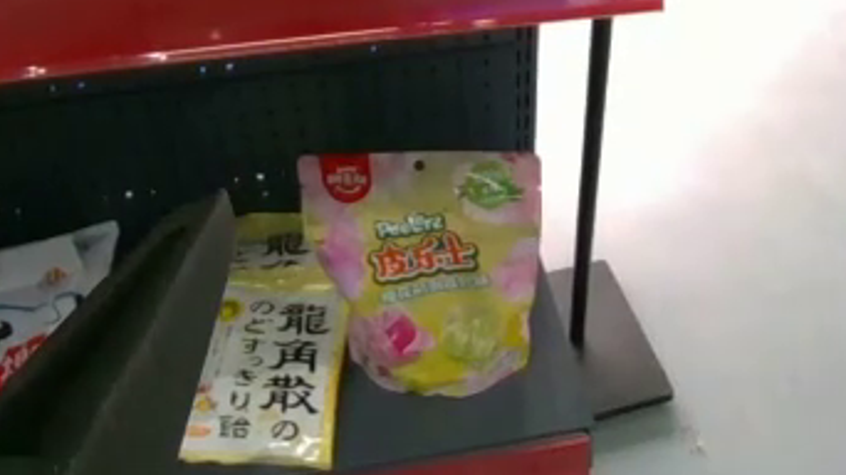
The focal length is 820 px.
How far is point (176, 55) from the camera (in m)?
0.318
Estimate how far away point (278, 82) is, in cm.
70.9
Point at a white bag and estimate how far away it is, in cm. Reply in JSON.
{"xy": [278, 372], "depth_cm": 65.5}
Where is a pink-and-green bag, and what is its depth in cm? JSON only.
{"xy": [429, 273], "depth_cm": 60.0}
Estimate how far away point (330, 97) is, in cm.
72.7
